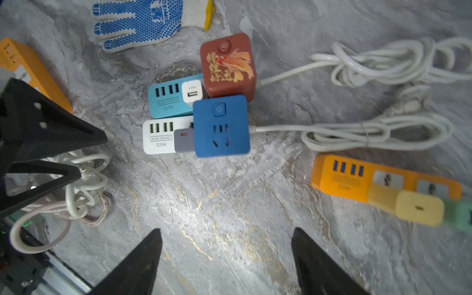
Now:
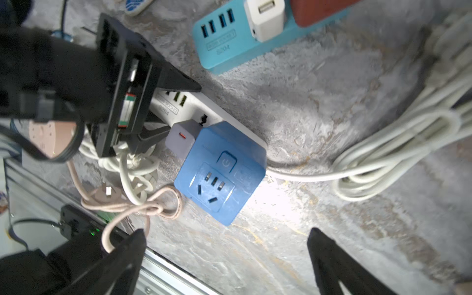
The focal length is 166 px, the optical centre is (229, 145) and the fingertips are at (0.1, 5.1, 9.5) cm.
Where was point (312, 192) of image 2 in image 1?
[215, 218]
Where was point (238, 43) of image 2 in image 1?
[179, 106]
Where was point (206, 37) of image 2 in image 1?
[158, 97]
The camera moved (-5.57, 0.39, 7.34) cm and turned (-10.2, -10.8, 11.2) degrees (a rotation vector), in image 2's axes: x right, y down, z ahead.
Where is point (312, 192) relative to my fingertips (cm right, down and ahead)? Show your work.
Same point in image 1: (215, 218)
Lens distortion: small
With the camera's turn undone = (215, 218) rotated by (10.2, 10.8, -11.2) degrees = (257, 184)
Parallax in x = 257 - 312 = -55 px
Pixels from centre = 257 - 229 = 28 px
Depth = (focal length · move right - pixels from centre · move ahead) / parallax = (166 · (-5.57) - 28 · 7.34) / (-55) = (-924.62 - 205.52) / (-55) = -1130.14 / (-55) = 20.5 cm
Right of the camera ≈ 10.3 cm
Down from the camera ≈ 5.5 cm
Offset = (right, down, depth) - fingertips = (10.3, 5.5, 20.5) - (0.1, 5.1, 9.5) = (10.2, 0.4, 11.0) cm
Would closing now pinch that exact spot? no
